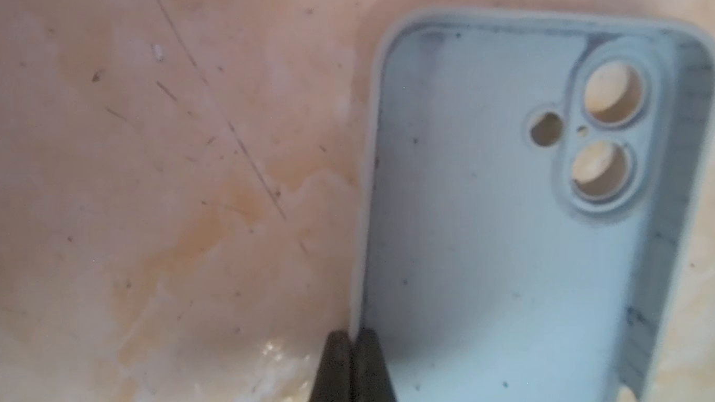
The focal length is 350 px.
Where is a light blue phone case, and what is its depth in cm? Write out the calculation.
Position in the image: (492, 250)
Opposite edges: (364, 219), (670, 290)
Size in pixels = sqrt((670 - 364)^2 + (290 - 219)^2) = 314 px
Physical size: about 8.5 cm
Distance from the camera = focal length * physical size / size in pixels = 350 * 8.5 / 314 = 9.5 cm
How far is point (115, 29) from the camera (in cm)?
7.8
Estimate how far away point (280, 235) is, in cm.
9.0
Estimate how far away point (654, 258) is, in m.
0.095
